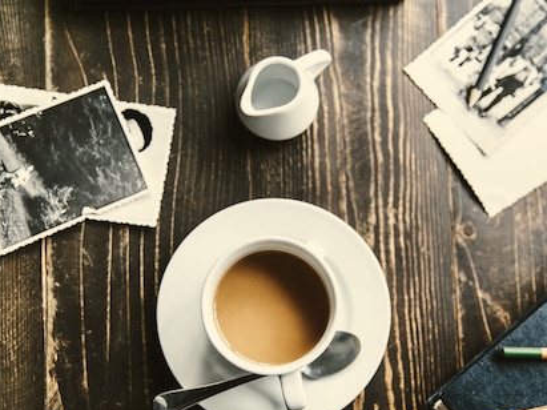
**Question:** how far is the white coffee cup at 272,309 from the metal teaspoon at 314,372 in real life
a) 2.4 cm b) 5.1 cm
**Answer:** b

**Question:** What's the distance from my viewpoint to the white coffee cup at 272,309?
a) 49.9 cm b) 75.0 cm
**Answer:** b

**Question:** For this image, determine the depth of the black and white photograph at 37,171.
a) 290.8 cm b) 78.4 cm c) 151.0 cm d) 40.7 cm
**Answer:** b

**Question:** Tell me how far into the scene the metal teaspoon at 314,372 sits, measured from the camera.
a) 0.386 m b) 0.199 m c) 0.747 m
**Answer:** c

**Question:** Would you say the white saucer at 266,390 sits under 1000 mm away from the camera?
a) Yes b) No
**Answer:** a

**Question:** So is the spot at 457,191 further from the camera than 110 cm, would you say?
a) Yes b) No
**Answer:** b

